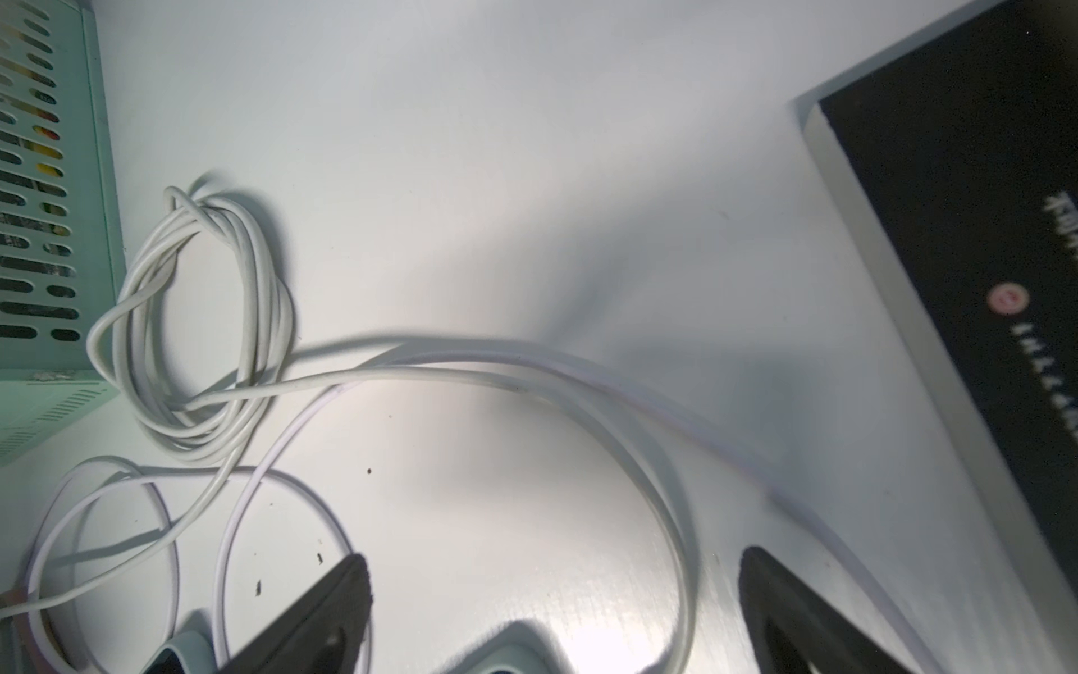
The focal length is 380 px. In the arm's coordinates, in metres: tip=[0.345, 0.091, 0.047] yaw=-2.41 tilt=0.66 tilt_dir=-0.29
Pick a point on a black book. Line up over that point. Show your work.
Black book: pixel (962, 292)
Where the gripper would land: (587, 518)
Error right in the picture: about 0.096 m
Error up in the picture: about 0.064 m
Picture right, in the arm's axes = (cos(yaw), sin(yaw)) = (cos(-2.41), sin(-2.41)) = (-0.744, -0.668)
Picture up, in the arm's axes = (-sin(yaw), cos(yaw)) = (0.668, -0.744)
Move = error right * picture right + error up * picture up = 0.096 * (-0.744, -0.668) + 0.064 * (0.668, -0.744) = (-0.029, -0.112) m
New position = tip + move = (0.345, 0.091) + (-0.029, -0.112) = (0.316, -0.021) m
Length of the move = sqrt((-0.029)^2 + (-0.112)^2) = 0.116 m
Lined up already (within 0.02 m)? 0.116 >= 0.02, so no
